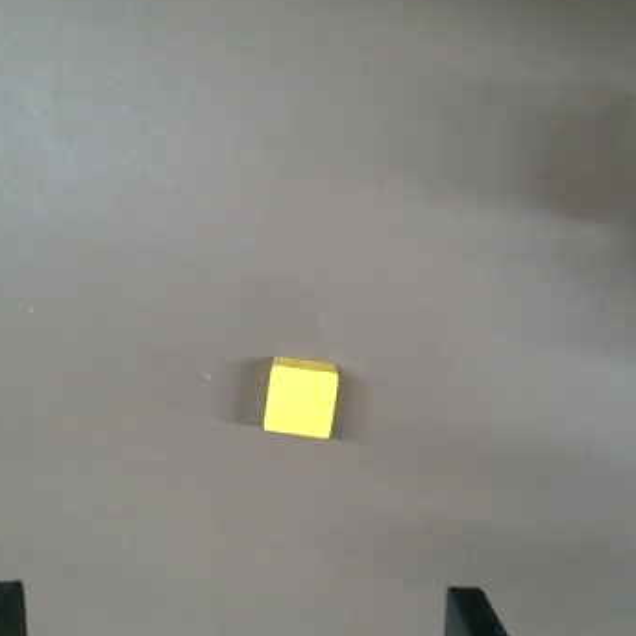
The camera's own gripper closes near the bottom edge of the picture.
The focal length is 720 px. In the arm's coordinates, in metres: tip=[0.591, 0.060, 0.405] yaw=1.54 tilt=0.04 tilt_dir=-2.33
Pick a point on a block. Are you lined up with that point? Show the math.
Block: pixel (300, 398)
Spot straight below the gripper: (282, 381)
Gap right in the image ≈ 0.012 m
Gap up in the image ≈ -0.013 m
Image right, in the arm's axes = (cos(yaw), sin(yaw)) = (cos(1.54), sin(1.54)) = (0.031, 1.000)
Image up, in the arm's axes = (-sin(yaw), cos(yaw)) = (-1.000, 0.031)
Move = gap right × image right + gap up × image up = 0.012 × (0.031, 1.000) + (-0.013) × (-1.000, 0.031) = (0.013, 0.012) m
Target = tip + move = (0.591, 0.060) + (0.013, 0.012) = (0.604, 0.072) m
Length of the move = √(0.013² + 0.012²) = 0.018 m
Lined up (within 0.02 m)? 0.018 < 0.02, so yes
